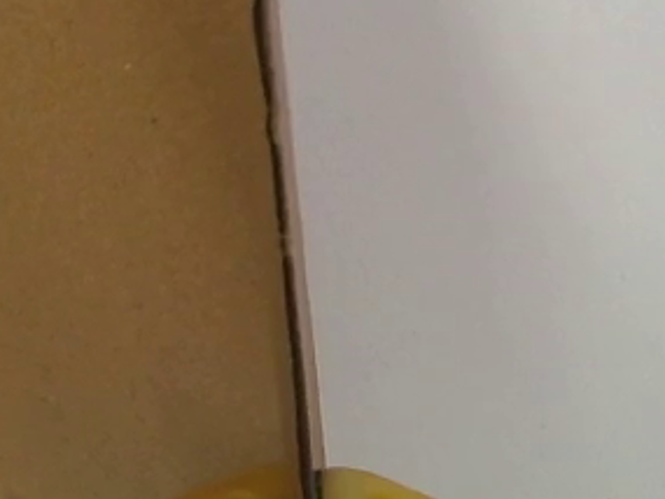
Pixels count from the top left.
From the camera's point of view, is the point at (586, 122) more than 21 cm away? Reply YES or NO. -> YES
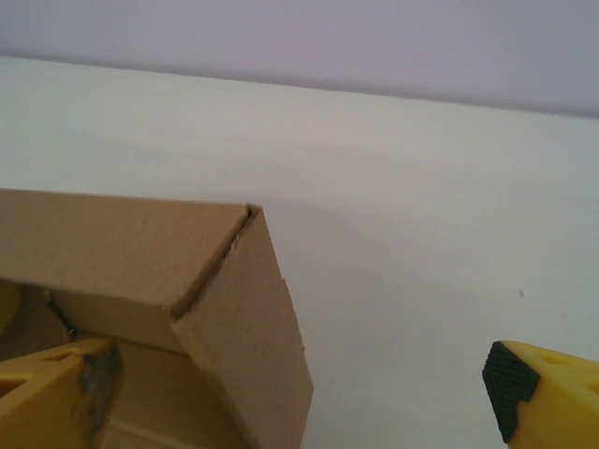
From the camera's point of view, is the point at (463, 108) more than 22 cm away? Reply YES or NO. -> YES
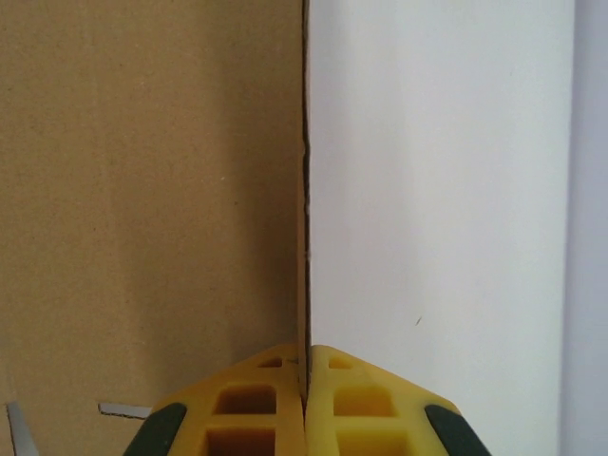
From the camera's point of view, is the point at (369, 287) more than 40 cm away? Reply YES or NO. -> NO
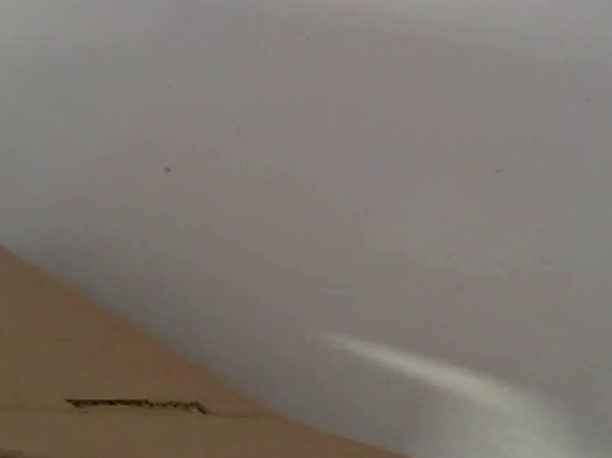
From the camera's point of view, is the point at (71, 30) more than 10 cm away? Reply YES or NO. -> YES
